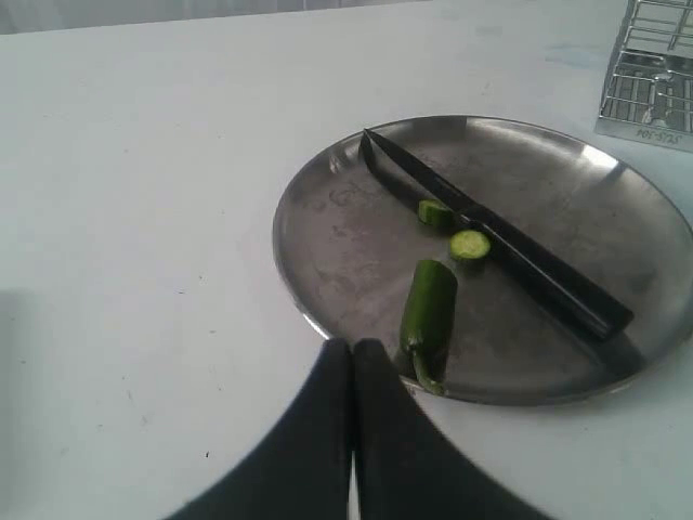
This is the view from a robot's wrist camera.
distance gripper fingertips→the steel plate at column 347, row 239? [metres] Around 0.223 metres to the steel plate at column 347, row 239.
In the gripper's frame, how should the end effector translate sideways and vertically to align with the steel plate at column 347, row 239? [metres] The alignment correction needed for the steel plate at column 347, row 239 in the end effector's frame is 0.001 metres to the left and 0.050 metres down.
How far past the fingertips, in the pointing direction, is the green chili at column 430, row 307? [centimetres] About 14.5 centimetres along the axis.
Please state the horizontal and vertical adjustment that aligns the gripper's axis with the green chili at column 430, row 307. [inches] Shift 1.7 inches to the right and 2.4 inches down.
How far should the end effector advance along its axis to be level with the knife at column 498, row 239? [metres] About 0.204 metres.
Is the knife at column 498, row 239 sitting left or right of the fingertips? Hmm, right.
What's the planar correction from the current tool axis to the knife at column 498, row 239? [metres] The sideways and vertical offset from the gripper's axis to the knife at column 498, row 239 is 0.092 metres to the right and 0.045 metres down.
